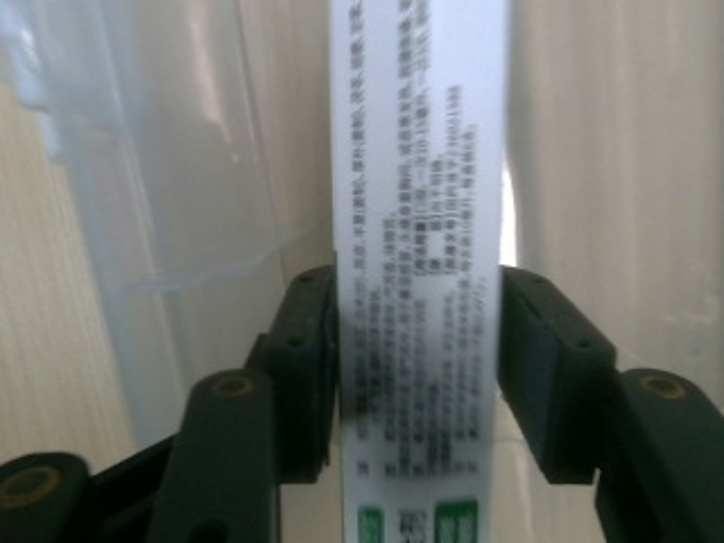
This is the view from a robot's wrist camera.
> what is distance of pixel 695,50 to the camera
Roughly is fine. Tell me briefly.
16 centimeters from the camera.
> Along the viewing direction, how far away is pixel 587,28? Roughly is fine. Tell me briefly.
I'd say 16 centimeters.
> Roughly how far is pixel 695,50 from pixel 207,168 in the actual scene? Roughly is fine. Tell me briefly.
Just about 17 centimeters.
